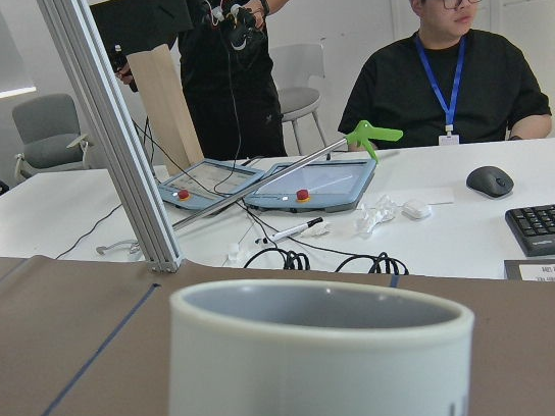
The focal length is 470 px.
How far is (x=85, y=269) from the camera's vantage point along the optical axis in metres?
0.922

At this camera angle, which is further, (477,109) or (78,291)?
(477,109)

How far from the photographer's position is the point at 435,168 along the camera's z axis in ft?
3.861

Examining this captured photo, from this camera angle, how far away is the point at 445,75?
56.28 inches

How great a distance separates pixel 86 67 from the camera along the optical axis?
658mm

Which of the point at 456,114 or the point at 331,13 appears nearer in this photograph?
the point at 456,114

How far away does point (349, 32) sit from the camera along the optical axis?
2431 mm

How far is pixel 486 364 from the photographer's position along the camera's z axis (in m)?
0.528

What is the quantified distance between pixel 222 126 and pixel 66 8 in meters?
1.175

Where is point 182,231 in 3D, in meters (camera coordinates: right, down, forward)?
(-0.241, 0.061, 1.185)

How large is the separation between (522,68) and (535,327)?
110.0 cm

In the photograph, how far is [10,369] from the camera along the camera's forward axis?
70.3 centimetres

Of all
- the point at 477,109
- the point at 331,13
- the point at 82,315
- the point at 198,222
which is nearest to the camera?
the point at 82,315

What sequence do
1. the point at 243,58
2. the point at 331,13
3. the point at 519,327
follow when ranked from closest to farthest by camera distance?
1. the point at 519,327
2. the point at 243,58
3. the point at 331,13

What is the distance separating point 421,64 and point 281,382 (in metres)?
1.504

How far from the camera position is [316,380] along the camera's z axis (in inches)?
4.13

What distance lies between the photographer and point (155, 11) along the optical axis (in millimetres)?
1276

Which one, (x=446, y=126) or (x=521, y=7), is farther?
(x=521, y=7)

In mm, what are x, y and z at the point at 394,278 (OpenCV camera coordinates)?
(169, 103, 689)

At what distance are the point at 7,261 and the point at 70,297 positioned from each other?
300 millimetres

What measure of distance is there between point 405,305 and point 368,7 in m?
2.440

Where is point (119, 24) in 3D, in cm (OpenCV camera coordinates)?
(-44.6, -51.8, 133.1)

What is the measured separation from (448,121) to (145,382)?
44.76 inches
